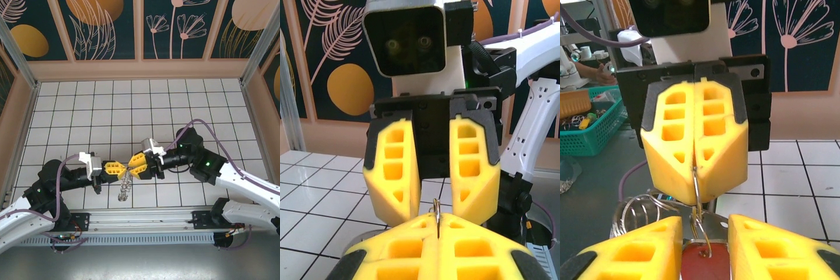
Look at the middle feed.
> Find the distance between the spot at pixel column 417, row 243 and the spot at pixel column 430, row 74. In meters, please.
0.119
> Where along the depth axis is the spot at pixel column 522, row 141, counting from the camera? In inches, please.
16.6
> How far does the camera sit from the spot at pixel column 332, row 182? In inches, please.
27.0
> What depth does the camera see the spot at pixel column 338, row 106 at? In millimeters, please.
851
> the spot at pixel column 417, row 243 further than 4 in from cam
No.
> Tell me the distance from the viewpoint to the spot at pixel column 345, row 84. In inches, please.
32.1
